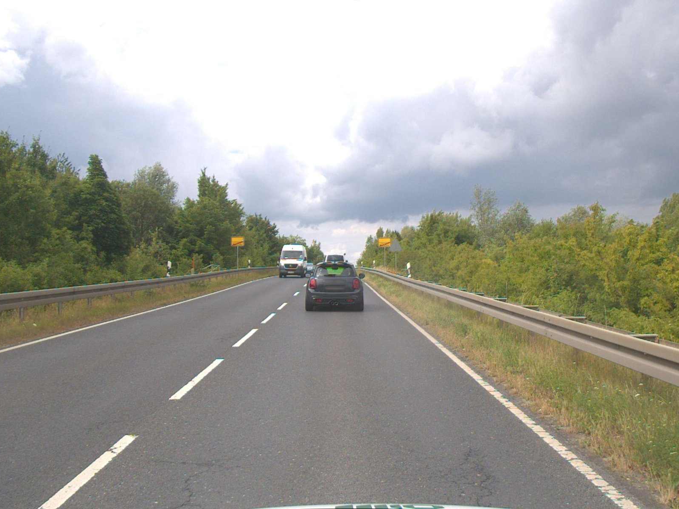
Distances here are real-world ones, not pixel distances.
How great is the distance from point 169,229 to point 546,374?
183 ft

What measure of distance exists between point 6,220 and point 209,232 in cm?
3385

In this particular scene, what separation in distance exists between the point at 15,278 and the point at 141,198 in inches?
1563

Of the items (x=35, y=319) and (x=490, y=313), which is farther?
(x=35, y=319)

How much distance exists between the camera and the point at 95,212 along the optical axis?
1191 inches

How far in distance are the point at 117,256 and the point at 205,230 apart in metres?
24.4

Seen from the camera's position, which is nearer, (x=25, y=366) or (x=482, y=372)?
(x=482, y=372)

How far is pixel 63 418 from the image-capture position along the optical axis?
258 inches

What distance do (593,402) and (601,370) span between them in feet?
4.87

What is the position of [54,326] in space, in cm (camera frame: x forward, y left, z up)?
(1439, 593, -142)

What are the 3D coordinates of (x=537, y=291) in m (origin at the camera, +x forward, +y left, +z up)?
(16.14, -4.68, -0.84)

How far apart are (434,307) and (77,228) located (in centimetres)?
1849

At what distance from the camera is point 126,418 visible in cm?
656

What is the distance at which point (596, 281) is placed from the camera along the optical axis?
14.0 m

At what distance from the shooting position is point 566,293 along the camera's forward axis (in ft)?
46.0

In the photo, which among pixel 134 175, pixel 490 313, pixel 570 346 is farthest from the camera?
pixel 134 175

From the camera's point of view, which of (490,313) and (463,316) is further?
(463,316)

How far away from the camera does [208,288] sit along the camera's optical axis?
31181 mm

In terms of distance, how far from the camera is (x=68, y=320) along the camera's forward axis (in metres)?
15.3

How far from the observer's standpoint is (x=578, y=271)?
15.0m

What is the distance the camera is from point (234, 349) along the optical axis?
1160cm

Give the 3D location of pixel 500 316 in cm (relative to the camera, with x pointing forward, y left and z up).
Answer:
(1159, -274, -100)

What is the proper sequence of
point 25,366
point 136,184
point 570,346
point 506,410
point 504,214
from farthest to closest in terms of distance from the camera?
point 136,184 → point 504,214 → point 25,366 → point 570,346 → point 506,410
